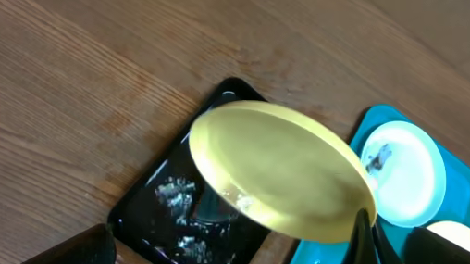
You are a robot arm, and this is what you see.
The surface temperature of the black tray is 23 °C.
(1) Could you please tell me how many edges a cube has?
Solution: A cube has twelve edges.
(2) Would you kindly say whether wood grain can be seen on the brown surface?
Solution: Yes, wood grain can be seen on the brown surface.
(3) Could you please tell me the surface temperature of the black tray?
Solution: The surface temperature of the black tray is 23 °C.
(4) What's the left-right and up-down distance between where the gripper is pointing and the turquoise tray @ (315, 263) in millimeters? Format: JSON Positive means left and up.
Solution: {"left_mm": -87, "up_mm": -321}
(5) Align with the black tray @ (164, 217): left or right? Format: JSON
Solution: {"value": "left"}
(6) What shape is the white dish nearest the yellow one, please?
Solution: The white dish is round.
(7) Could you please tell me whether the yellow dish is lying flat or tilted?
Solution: It is tilted.
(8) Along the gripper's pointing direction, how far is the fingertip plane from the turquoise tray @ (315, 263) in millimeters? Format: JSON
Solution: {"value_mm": 266}
